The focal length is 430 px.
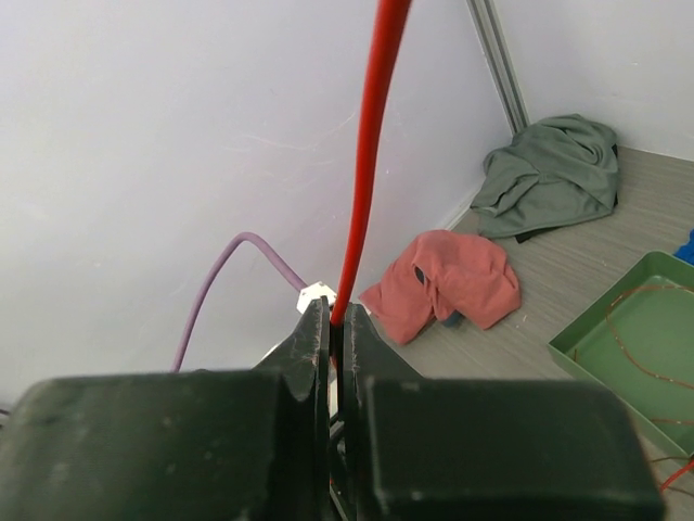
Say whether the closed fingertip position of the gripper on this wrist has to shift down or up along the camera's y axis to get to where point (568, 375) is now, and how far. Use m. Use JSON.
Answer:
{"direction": "down", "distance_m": 0.141}

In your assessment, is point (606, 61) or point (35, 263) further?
point (606, 61)

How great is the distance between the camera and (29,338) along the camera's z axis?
619 mm

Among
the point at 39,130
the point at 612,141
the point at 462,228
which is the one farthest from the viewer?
the point at 462,228

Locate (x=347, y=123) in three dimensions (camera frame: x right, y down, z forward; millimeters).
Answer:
(-2, -232, 721)

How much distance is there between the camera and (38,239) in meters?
0.570

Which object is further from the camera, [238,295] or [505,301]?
[238,295]

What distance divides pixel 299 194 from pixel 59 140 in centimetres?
35.0

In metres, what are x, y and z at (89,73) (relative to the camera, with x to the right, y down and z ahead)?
(-0.321, -0.231, 0.521)

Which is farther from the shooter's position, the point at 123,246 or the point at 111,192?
the point at 123,246

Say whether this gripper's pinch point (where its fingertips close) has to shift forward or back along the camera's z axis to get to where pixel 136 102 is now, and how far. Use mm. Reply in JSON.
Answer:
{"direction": "forward", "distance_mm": 409}

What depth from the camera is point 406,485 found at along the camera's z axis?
29 millimetres

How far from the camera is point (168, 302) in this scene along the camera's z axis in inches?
27.57

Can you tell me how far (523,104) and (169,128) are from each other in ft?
2.240

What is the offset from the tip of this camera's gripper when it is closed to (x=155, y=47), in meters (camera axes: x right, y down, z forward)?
(-0.246, -0.292, 0.394)

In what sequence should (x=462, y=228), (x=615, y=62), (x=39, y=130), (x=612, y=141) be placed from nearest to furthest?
1. (x=39, y=130)
2. (x=615, y=62)
3. (x=612, y=141)
4. (x=462, y=228)

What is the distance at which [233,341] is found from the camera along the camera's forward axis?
0.796m

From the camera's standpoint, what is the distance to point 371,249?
0.863 metres

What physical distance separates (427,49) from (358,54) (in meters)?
0.139

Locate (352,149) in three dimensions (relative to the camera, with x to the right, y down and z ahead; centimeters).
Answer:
(0.8, -19.4, 74.7)

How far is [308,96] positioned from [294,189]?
0.498 feet

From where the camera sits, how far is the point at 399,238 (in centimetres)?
88.6

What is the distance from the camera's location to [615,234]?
2.182 ft

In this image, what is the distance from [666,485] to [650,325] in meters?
0.197

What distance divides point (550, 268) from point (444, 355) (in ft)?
0.736

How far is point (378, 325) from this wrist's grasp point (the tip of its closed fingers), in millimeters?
674

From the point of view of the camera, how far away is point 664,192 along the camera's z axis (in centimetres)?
66.4
